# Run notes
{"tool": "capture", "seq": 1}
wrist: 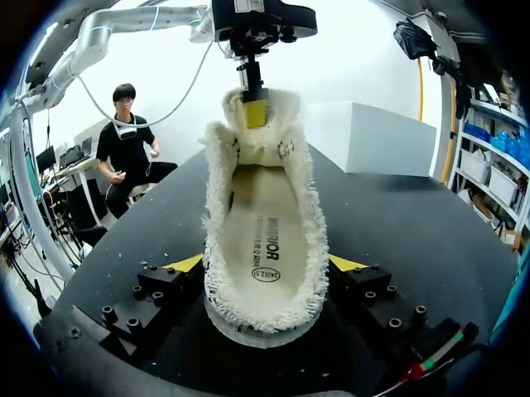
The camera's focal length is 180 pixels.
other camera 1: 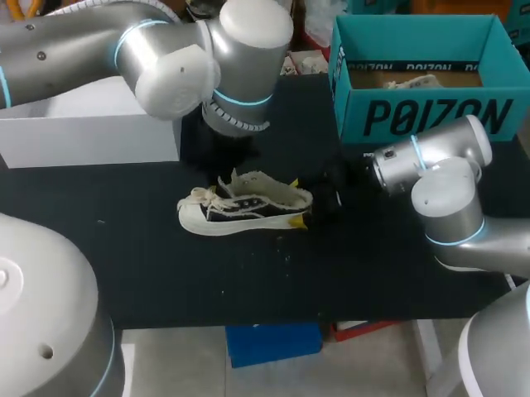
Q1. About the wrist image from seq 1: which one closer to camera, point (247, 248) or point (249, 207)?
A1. Point (247, 248).

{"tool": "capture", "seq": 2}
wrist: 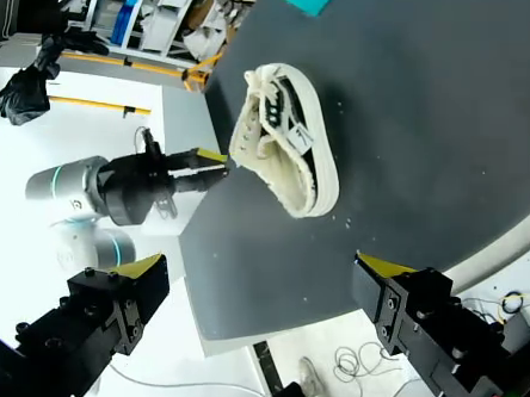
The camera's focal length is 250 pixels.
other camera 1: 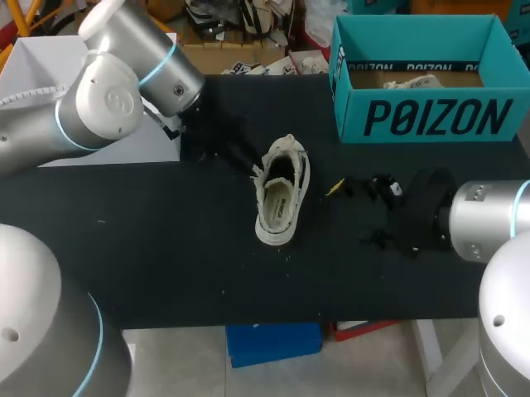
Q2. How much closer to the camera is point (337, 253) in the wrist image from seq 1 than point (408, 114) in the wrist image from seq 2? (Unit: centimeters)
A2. 10.0 cm.

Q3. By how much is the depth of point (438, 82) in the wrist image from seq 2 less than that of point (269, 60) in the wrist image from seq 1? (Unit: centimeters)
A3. 98.3 cm.

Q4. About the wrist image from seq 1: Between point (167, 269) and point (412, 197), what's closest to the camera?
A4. Point (167, 269).

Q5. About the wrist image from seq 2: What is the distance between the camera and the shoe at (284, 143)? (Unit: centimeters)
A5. 29.6 cm.

